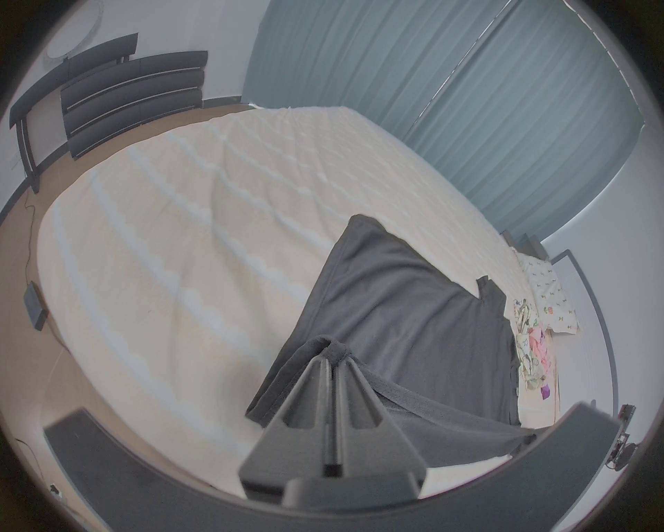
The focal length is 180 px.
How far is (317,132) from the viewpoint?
1.508 feet

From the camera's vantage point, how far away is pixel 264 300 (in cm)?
17.1

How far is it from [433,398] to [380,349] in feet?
0.357

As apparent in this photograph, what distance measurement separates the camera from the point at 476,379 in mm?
229

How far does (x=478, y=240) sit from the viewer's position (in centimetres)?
61.8

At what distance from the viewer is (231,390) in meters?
0.117

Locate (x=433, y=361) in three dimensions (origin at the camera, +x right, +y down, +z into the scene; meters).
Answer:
(0.140, 0.131, 0.209)

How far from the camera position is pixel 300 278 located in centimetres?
20.0

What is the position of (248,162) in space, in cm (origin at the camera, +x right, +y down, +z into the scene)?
(-14.3, -17.9, 26.9)

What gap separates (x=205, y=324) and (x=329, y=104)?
6.178 feet

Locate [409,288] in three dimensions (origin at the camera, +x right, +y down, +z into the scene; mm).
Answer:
(119, 34, 257)

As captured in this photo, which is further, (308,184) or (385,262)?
(308,184)

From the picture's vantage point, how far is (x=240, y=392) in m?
0.119

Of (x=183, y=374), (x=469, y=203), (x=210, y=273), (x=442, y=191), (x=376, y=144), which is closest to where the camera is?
(x=183, y=374)

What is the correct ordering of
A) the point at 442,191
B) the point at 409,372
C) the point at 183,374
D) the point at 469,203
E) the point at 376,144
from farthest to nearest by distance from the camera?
1. the point at 469,203
2. the point at 442,191
3. the point at 376,144
4. the point at 409,372
5. the point at 183,374

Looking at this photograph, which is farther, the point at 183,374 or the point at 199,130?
the point at 199,130

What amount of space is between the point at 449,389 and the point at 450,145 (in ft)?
5.335

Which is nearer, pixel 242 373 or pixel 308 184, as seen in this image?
pixel 242 373

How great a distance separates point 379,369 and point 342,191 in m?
0.306

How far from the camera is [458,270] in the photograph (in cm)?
38.5

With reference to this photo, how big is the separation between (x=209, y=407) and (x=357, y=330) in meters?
0.158

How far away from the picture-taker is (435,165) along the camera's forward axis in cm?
124.2

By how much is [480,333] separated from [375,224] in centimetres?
31.6
